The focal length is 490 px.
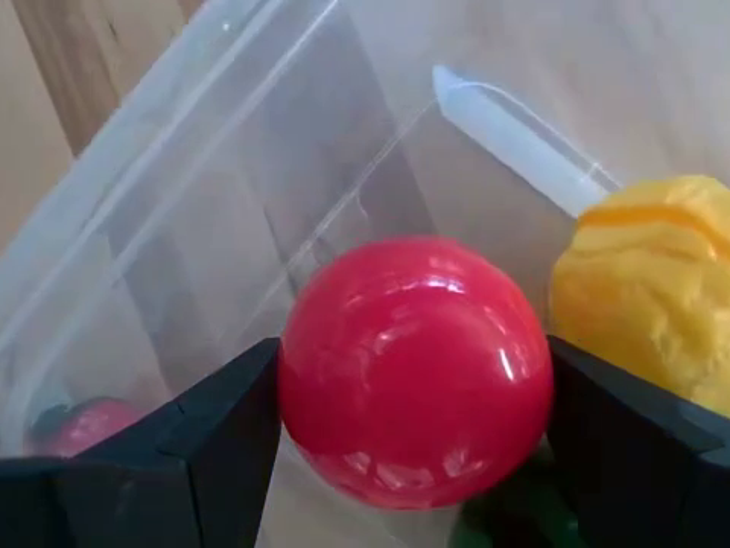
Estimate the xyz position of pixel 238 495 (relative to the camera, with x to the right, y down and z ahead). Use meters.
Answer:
(-0.020, 0.035, 0.077)

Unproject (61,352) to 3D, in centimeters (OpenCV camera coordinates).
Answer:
(-8.7, 2.2, 14.0)

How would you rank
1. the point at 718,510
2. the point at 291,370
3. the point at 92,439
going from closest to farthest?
the point at 718,510, the point at 291,370, the point at 92,439

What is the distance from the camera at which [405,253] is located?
9.0 cm

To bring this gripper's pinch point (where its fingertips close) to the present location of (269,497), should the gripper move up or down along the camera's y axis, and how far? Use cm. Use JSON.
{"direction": "down", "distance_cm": 4.5}

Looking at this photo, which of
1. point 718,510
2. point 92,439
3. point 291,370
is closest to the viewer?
point 718,510

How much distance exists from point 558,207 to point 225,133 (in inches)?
3.81

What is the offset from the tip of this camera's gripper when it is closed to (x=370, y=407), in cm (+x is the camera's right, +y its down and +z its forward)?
(-1.0, 0.3, -2.8)

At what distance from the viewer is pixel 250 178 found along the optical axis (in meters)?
0.140

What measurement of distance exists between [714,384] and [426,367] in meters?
0.060

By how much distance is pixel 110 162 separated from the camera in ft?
0.459

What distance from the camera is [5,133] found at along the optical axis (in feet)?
0.458

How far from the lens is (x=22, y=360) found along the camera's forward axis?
140mm

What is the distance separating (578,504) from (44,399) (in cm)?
14.0

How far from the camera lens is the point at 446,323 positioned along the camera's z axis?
0.268ft

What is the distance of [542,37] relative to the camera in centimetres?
14.0

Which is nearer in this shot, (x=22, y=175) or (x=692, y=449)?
(x=692, y=449)

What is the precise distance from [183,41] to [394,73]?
0.199ft

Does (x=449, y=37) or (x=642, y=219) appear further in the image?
(x=449, y=37)

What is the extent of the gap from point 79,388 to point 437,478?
111 millimetres

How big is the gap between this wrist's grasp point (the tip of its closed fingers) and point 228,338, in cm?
5.8

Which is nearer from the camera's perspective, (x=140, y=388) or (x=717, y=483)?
(x=717, y=483)

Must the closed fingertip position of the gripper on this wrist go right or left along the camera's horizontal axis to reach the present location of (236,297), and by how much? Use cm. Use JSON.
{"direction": "left", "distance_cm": 4.7}

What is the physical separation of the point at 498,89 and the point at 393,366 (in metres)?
0.095

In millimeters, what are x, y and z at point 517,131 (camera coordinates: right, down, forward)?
(43, -40, 140)

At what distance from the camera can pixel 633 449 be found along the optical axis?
0.071m

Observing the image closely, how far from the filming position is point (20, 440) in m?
0.141
